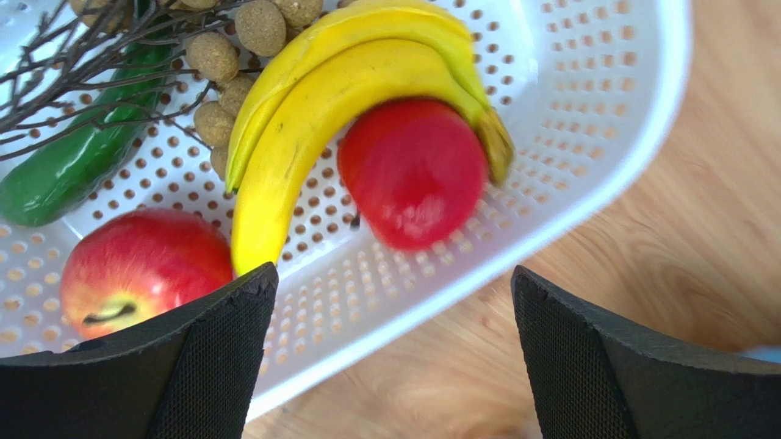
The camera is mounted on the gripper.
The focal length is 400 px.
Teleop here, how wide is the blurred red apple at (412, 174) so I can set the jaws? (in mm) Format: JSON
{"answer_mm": 70}

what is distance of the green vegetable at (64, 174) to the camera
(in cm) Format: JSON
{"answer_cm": 20.6}

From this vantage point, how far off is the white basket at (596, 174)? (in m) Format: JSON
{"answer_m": 0.197}

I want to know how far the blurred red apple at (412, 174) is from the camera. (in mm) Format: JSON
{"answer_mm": 185}

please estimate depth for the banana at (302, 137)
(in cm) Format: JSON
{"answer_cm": 17.9}

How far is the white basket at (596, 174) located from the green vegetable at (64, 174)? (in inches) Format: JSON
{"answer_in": 10.8}

